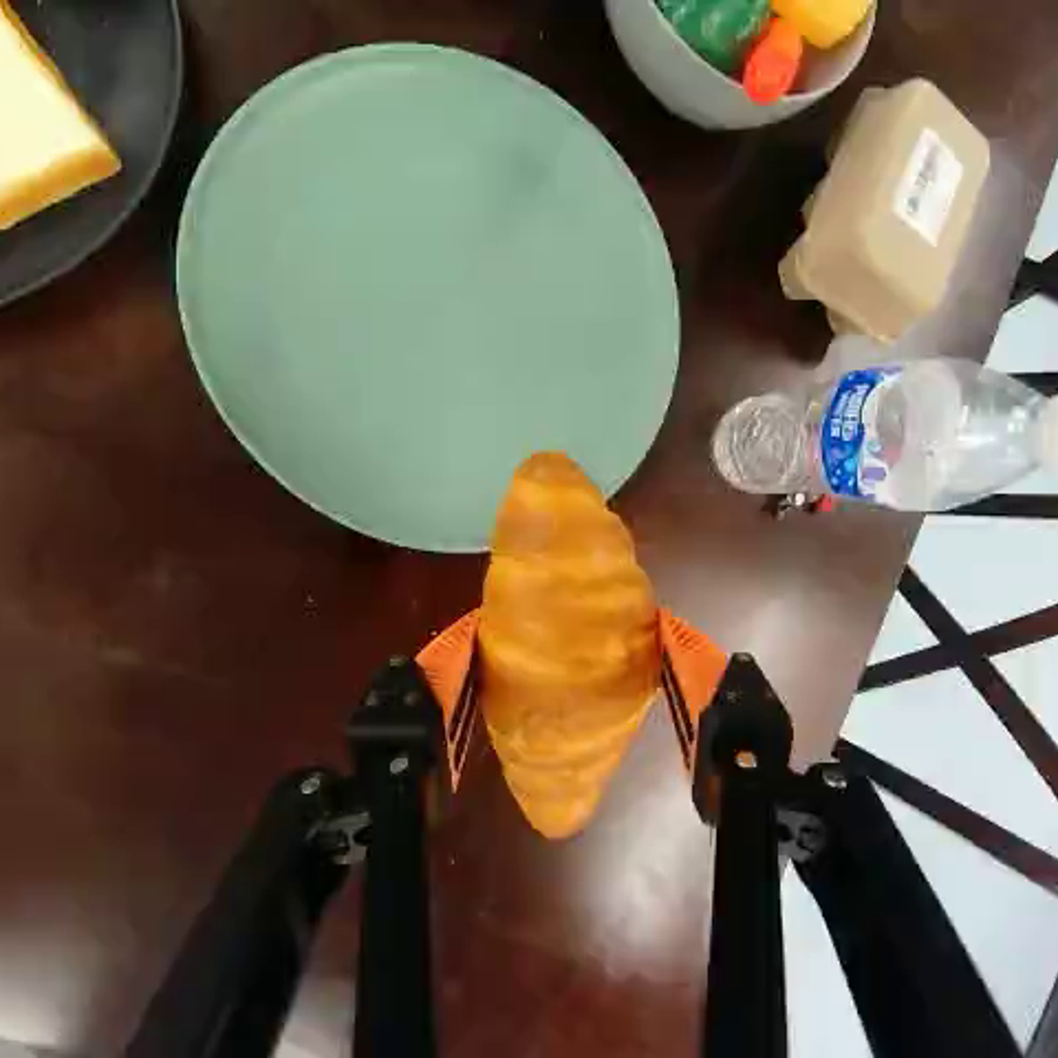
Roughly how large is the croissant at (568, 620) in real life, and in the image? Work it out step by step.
Physical size ≈ 13.5 cm
Opposite edges: (568, 457), (568, 834)
Apparent size = 834 - 457 = 377 px
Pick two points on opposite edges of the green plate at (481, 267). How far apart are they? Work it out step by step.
Physical size ≈ 25.4 cm
Opposite edges: (207, 388), (641, 197)
Apparent size = sqrt((641 - 207)^2 + (388 - 197)^2) = 474 px
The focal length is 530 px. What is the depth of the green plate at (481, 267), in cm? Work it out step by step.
Depth = focal length * physical size / apparent size = 530 * 25.4 / 474 = 28.4 cm
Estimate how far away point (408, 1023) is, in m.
0.08
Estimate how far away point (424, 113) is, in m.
0.27
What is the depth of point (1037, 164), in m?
0.43
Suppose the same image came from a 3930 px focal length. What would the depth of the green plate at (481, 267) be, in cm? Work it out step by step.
Depth = focal length * physical size / apparent size = 3930 * 25.4 / 474 = 210.6 cm
